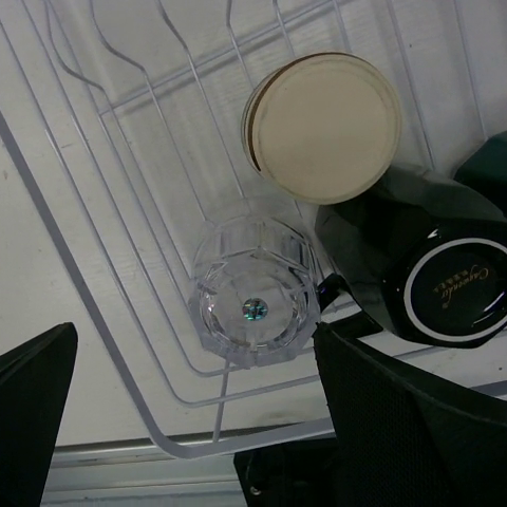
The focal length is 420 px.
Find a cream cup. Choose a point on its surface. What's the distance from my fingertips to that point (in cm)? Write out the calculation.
Where the fingertips would meet: at (191, 310), depth ~ 14.9 cm
Cream cup: at (322, 127), depth ~ 18.3 cm
Forward = object depth - fingertip depth = 18.3 - 14.9 = 3.4 cm
Right of the fingertips ~ 5.8 cm
Down from the fingertips ~ -7.7 cm
Total distance = sqrt(forward**2 + right**2 + down**2) = sqrt(3.4**2 + 5.8**2 + (-7.7)**2) = 10.2 cm
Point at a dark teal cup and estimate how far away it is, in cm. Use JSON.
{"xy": [499, 157], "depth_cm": 22.8}
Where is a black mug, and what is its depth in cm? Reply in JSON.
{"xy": [439, 264], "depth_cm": 17.0}
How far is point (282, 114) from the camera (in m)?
0.184
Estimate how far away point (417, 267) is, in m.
0.169
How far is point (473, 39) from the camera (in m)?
0.247
